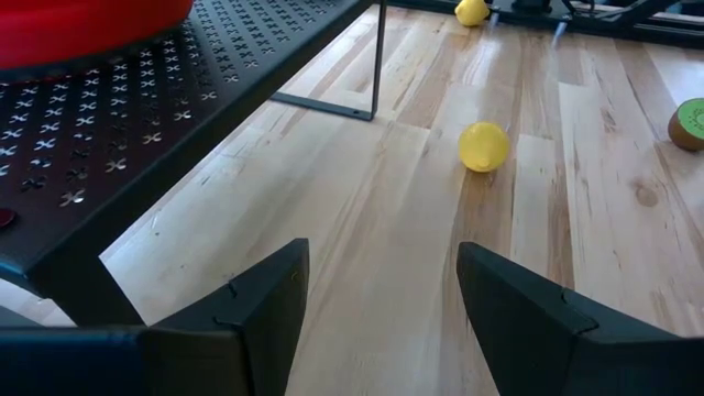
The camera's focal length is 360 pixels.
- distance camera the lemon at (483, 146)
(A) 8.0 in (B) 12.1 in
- B
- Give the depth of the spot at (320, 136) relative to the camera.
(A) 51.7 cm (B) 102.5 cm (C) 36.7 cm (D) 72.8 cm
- C
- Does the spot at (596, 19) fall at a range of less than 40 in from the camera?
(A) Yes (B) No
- A
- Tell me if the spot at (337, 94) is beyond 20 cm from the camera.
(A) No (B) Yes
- B
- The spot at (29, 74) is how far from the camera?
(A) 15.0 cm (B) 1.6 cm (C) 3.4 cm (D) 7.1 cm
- A
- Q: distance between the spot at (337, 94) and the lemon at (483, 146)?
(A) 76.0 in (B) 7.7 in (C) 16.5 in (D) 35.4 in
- B
